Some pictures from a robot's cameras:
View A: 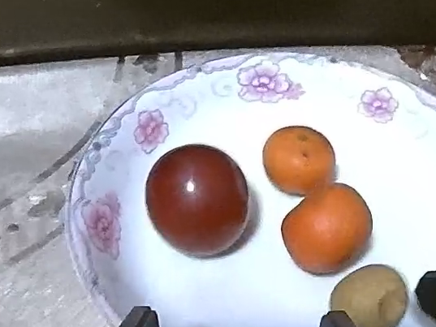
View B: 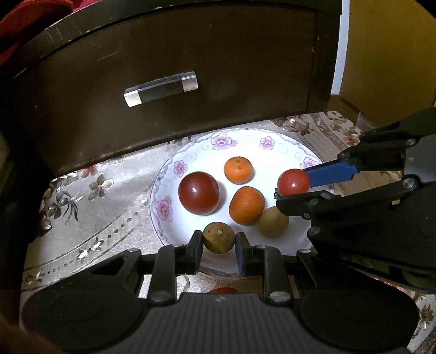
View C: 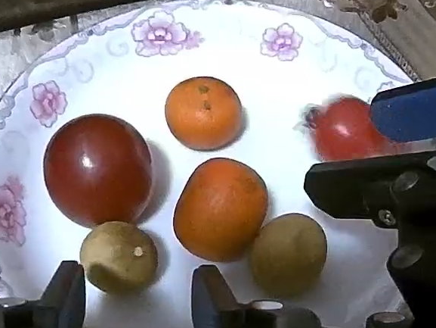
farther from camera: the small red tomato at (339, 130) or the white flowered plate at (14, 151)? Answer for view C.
white flowered plate

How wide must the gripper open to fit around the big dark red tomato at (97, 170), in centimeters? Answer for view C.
3.9

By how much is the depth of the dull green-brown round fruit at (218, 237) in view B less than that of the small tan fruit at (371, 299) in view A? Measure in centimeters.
5.9

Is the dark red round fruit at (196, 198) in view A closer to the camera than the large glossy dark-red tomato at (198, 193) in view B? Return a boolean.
false

